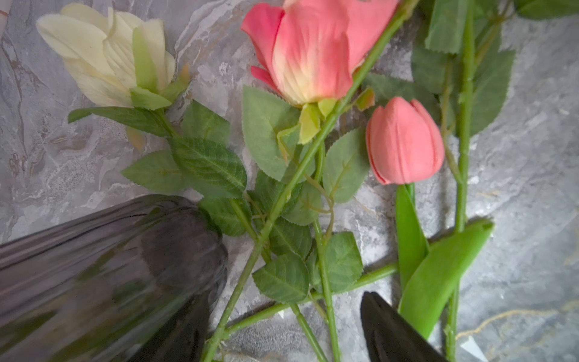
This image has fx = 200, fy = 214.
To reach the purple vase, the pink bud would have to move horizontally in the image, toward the left.
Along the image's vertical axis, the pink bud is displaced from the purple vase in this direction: up.
